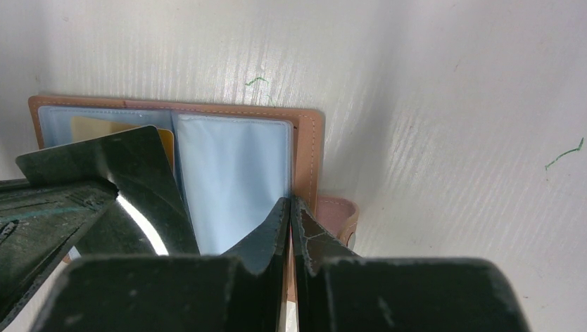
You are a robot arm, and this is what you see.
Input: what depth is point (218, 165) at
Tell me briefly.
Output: The depth of point (218, 165) is 14.8 cm.
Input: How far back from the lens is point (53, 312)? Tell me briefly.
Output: Point (53, 312) sits 3.1 cm from the camera.
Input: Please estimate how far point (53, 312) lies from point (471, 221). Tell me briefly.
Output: As the crow flies, point (53, 312) to point (471, 221) is 15.4 cm.
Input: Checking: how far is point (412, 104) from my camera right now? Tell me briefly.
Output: Measured from the camera, point (412, 104) is 13.0 cm away.
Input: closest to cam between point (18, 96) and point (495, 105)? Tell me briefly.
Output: Between point (18, 96) and point (495, 105), the one that comes first in depth is point (495, 105).
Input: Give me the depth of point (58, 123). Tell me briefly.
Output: The estimated depth of point (58, 123) from the camera is 15.9 cm.
